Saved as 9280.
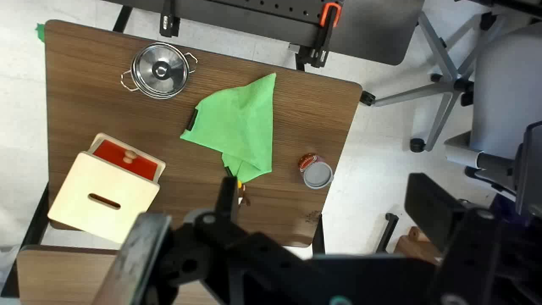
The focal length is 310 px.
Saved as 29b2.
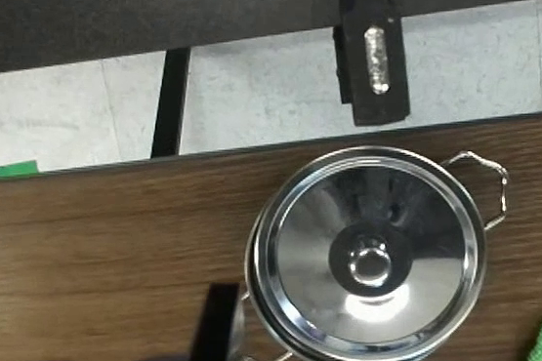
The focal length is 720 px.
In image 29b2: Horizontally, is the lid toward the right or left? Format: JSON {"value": "right"}
